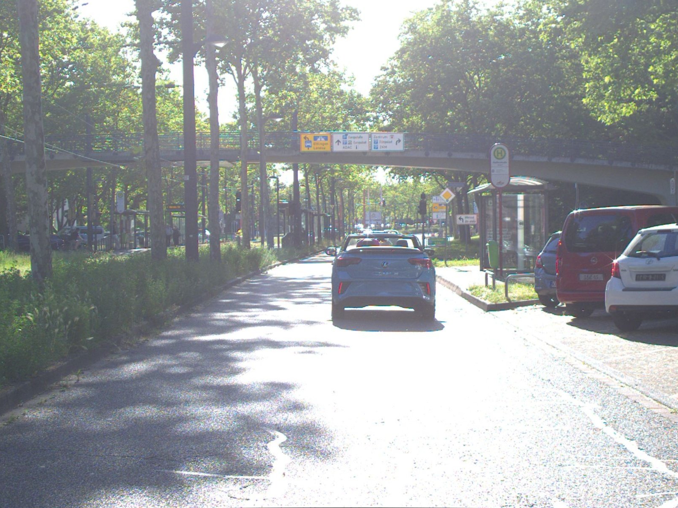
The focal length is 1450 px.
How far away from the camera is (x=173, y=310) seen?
71.8 feet

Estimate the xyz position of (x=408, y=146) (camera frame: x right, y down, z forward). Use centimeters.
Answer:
(372, -576, 7813)

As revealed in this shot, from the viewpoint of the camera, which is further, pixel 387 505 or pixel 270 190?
pixel 270 190

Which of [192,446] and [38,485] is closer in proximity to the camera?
[38,485]

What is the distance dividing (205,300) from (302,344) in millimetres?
7883

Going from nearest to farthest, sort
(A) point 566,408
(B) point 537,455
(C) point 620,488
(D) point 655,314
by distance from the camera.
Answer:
(C) point 620,488
(B) point 537,455
(A) point 566,408
(D) point 655,314

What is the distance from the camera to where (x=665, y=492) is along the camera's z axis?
28.3 ft

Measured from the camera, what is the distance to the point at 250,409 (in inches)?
495

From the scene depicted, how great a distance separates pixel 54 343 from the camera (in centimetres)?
1398

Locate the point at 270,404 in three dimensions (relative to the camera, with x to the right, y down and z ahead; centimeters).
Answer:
(-60, 131, 1280)

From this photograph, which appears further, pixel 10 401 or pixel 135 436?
pixel 10 401

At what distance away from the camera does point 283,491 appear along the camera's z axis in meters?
8.76

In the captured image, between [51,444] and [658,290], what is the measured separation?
37.9ft

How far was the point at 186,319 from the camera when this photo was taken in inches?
941

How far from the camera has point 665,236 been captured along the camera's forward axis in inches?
796

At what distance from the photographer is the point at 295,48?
57.5 m

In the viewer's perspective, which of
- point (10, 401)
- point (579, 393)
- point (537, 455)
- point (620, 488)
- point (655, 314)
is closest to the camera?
point (620, 488)

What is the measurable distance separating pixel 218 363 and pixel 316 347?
8.17 ft

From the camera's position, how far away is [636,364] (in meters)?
16.4

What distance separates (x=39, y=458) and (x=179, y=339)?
10316 millimetres

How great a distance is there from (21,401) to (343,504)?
4639 millimetres

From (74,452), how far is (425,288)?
550 inches

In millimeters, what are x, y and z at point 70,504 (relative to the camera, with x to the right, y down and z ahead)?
(-1486, 1377, 8030)
